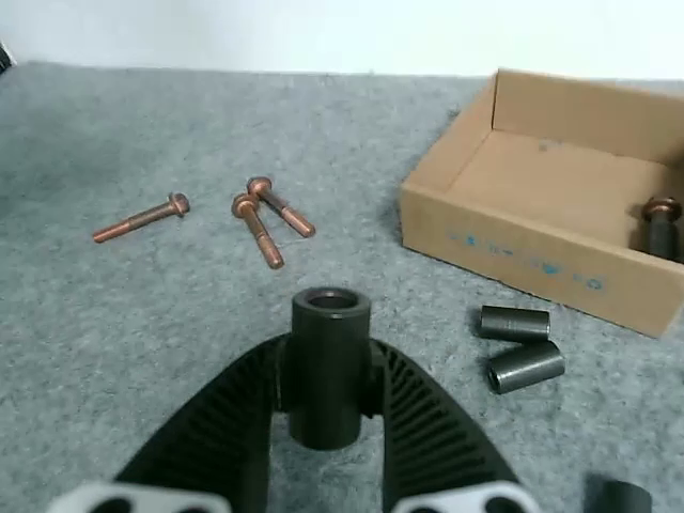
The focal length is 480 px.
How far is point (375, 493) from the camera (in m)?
0.22
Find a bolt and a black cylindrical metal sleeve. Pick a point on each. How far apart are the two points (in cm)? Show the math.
Bolt: pixel (176, 205), depth ≈ 37.0 cm
Black cylindrical metal sleeve: pixel (521, 368), depth ≈ 23.3 cm
Offset across the image ≈ 23.6 cm
Depth offset = 37.0 − 23.3 = 13.7 cm
Distance = √(offset across the image² + depth offset²) = √(23.6² + 13.7²) = 27.3 cm
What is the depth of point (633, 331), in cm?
25.2
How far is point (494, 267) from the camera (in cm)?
28.0
